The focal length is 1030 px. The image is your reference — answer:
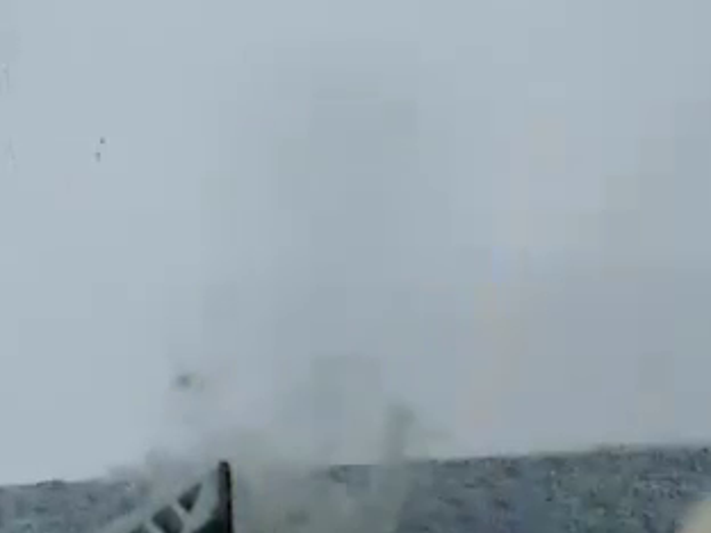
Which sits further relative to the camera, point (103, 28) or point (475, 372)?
point (475, 372)

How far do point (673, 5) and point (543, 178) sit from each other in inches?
2.24

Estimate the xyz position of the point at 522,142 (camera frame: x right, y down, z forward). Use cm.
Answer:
(4.5, -3.3, 27.9)

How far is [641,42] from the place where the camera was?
260mm

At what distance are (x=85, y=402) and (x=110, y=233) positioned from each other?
0.202ft

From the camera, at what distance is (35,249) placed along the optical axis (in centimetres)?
28.6

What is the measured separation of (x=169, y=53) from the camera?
25.0cm

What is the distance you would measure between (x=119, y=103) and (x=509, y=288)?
0.423 ft

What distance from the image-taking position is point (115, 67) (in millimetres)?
251

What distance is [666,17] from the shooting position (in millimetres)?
255

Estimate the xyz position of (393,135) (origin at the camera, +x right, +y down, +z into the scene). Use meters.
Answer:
(0.010, -0.034, 0.274)

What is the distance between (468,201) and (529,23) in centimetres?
5.7

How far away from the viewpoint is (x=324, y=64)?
256 mm

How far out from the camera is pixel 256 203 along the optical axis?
0.936 ft

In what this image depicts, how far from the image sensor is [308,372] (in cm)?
32.3

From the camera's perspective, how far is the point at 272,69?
256mm

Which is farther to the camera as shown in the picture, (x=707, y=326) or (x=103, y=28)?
(x=707, y=326)

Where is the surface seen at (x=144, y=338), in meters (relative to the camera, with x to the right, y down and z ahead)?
(-0.064, 0.022, 0.309)

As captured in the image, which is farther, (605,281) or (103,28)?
(605,281)

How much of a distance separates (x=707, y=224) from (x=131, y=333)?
0.174 meters

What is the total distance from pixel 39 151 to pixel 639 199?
165 mm
